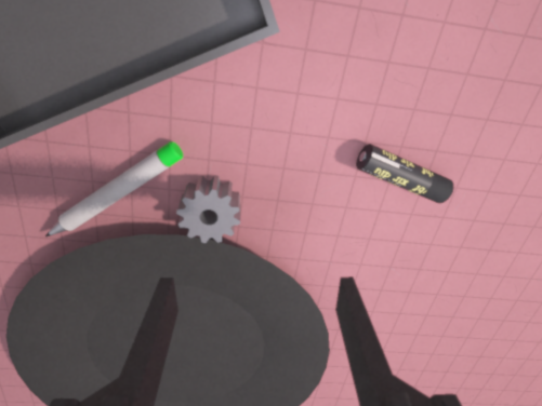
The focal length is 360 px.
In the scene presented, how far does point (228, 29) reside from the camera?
192mm

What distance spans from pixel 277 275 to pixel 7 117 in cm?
20.2

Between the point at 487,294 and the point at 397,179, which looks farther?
the point at 487,294

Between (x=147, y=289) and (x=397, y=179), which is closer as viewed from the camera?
(x=397, y=179)

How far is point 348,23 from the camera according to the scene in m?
0.198

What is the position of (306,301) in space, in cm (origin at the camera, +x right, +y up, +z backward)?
(2.8, -7.8, -28.1)

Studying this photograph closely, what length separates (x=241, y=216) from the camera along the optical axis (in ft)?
0.840

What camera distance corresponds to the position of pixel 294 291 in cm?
27.5

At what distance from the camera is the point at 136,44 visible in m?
0.193

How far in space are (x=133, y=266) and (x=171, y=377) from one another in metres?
0.140

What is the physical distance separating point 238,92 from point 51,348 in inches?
10.32

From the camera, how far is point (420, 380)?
1.206ft

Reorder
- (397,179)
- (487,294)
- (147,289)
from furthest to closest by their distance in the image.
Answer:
(487,294) → (147,289) → (397,179)

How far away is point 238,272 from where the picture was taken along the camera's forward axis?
266mm

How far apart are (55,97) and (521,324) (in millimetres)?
418

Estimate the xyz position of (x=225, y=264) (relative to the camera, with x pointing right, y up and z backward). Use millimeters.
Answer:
(-34, -45, -260)

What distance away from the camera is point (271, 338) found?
313 millimetres
